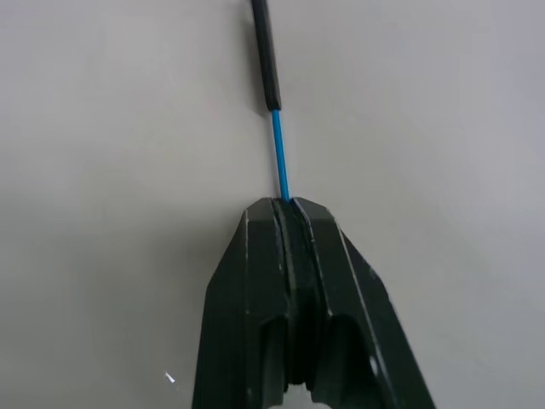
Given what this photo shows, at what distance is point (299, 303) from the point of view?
61mm

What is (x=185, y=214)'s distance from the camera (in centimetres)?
9.5

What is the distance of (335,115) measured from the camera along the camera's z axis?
0.101 m

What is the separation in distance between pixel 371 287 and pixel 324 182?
0.044 meters

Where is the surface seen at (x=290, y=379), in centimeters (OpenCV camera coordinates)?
(0.4, 3.4, 6.6)

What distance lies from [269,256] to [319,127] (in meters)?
0.052

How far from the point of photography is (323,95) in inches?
3.99

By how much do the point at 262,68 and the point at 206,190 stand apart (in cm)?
3.9

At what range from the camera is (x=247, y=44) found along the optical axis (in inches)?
3.84

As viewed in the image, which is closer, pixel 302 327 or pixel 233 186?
pixel 302 327

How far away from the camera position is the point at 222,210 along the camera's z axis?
3.76 inches

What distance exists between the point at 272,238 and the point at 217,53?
0.061 m

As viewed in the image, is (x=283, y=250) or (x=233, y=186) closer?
(x=283, y=250)

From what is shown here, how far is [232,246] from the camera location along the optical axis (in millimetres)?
71

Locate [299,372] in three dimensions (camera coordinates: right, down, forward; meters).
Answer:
(0.005, 0.033, 0.065)

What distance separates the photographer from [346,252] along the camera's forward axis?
0.067 meters

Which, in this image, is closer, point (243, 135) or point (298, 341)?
point (298, 341)

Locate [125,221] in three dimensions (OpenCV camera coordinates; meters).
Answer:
(-0.041, 0.004, 0.094)

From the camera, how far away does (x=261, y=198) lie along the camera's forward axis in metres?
0.095
